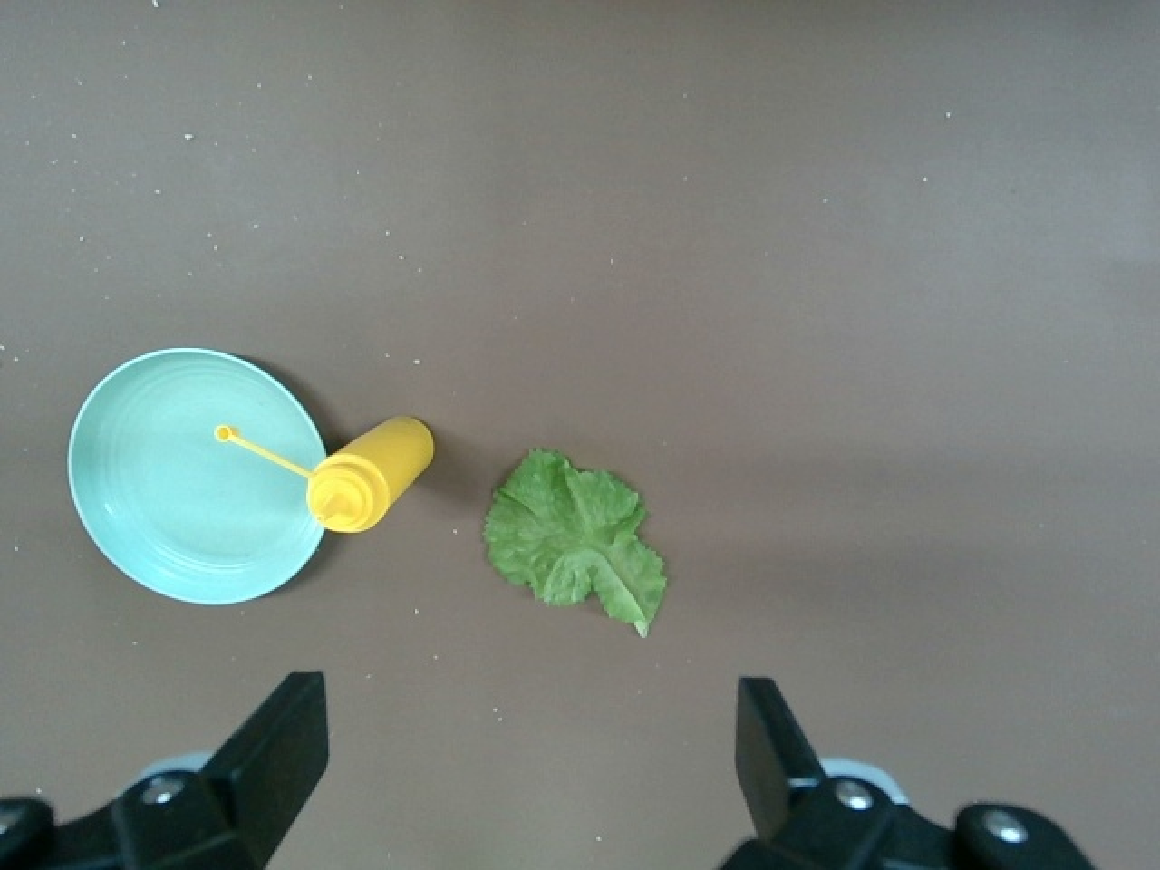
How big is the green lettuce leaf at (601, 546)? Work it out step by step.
Real size ≈ 14.3 cm
Edges: (494, 505), (663, 571)
Size in pixels = √((663 − 494)² + (571 − 505)²) = 181 px
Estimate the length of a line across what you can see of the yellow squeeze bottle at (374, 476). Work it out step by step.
Real size ≈ 4.3 cm
Edges: (345, 447), (396, 498)
Size in pixels = √((396 − 345)² + (498 − 447)²) = 72 px
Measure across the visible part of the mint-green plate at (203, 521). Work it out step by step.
Real size ≈ 19.8 cm
Edges: (196, 348), (196, 602)
Size in pixels = 602 − 348 = 254 px
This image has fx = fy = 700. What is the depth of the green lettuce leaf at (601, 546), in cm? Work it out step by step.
Depth = focal length × real size / size in pixels = 700 × 14.3 / 181 = 55.3 cm
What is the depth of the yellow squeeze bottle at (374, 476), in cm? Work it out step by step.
Depth = focal length × real size / size in pixels = 700 × 4.3 / 72 = 41.8 cm
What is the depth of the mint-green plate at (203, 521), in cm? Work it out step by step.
Depth = focal length × real size / size in pixels = 700 × 19.8 / 254 = 54.6 cm
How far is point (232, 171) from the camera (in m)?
0.505
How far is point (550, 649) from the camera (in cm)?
57.4
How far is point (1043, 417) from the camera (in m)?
0.533
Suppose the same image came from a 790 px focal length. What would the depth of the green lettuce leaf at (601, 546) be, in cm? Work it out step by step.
Depth = focal length × real size / size in pixels = 790 × 14.3 / 181 = 62.4 cm
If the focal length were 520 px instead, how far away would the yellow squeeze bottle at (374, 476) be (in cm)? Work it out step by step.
Depth = focal length × real size / size in pixels = 520 × 4.3 / 72 = 31.1 cm
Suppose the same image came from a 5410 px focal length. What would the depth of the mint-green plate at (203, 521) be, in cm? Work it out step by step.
Depth = focal length × real size / size in pixels = 5410 × 19.8 / 254 = 421.7 cm
